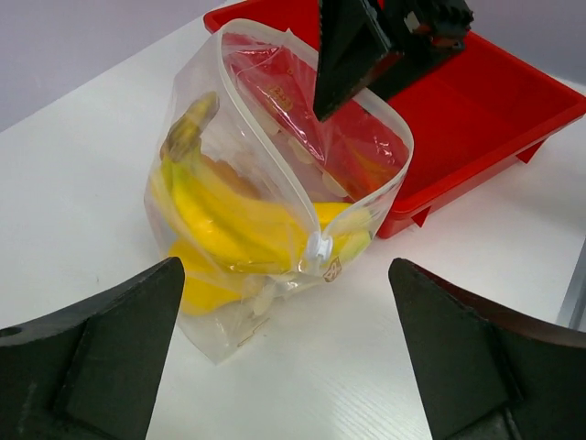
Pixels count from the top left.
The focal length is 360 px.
Can you tell if the point at (330, 409) is closer to the camera than the point at (530, 258)? Write 1 for yes and 0 for no.
1
Estimate depth: the point at (498, 20). (in centimeters)
60.2
Depth to the point at (537, 380), please. (in centimeters)
6.3
how far is it the point at (537, 380) to the point at (530, 258)
(in centimeters)
37.3
Can you see whether the point at (330, 49) or the point at (179, 64) is farther from the camera?
point at (179, 64)
Estimate the distance from the camera to the point at (561, 284). (in centimeters)
35.6
Using depth, how far is the point at (561, 284) from the point at (179, 64) in centimeters?
60.7
